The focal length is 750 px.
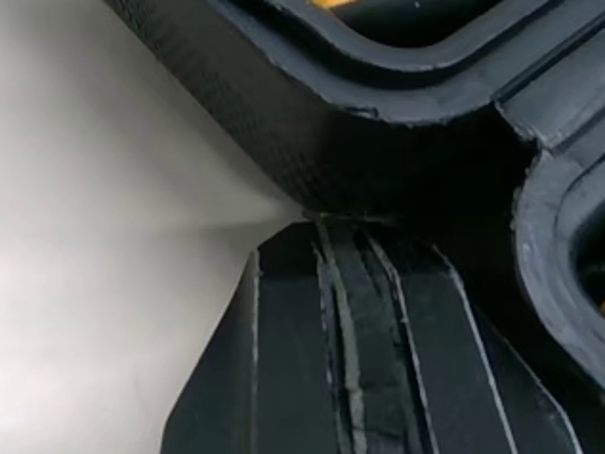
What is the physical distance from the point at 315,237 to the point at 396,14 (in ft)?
0.093

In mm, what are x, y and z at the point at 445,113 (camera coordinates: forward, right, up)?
(73, 14, 11)

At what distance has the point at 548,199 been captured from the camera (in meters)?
0.071

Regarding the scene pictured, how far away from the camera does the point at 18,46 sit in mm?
107

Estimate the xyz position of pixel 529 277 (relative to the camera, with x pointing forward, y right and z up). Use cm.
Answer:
(6.7, 2.0, -0.4)

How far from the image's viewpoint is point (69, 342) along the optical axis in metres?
0.091

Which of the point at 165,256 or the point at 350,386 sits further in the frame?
the point at 165,256

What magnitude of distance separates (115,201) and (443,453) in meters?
0.060

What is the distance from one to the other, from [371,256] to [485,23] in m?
0.028

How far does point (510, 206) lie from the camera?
7.4 cm

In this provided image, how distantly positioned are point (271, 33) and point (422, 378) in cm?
3.7

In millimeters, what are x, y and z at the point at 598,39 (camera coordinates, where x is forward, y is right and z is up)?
(83, 33, 21)

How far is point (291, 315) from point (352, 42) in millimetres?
27

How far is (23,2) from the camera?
0.362ft

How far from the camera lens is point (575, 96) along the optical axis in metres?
0.077

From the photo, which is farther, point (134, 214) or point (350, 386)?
point (134, 214)

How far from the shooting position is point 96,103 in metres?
0.105

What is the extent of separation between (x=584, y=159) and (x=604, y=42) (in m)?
0.017

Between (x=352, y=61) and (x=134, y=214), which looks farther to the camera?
(x=134, y=214)

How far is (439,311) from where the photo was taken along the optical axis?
0.225ft

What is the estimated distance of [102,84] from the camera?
0.348ft
